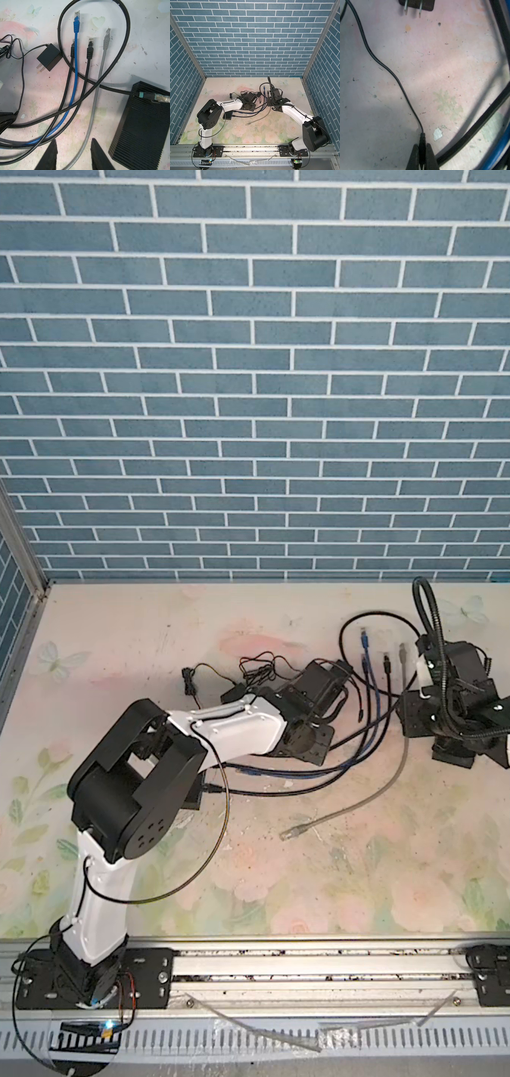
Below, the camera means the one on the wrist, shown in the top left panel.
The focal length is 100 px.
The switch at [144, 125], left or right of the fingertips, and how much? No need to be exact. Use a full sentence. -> Measured sideways from the fingers, the position of the switch at [144, 125] is 12cm to the right.
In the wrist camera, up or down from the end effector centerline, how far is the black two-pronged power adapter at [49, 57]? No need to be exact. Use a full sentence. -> For the arm to point straight at the black two-pronged power adapter at [49, 57], its up/down shift in the gripper's own frame is 5cm up.
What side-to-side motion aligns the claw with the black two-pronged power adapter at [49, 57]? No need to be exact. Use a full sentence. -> The left/right gap between the gripper fingers and the black two-pronged power adapter at [49, 57] measures 5cm to the left.
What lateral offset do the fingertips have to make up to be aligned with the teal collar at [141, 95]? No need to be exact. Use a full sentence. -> The side offset from the fingertips to the teal collar at [141, 95] works out to 12cm to the right.
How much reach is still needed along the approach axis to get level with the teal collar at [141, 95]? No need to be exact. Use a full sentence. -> Depth-wise, along the approach, the teal collar at [141, 95] lies in front of the fingers by 8cm.
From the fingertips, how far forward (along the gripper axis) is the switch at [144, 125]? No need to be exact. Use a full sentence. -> Moving straight along its axis, the tool tip reaches the level of the switch at [144, 125] after 6cm.
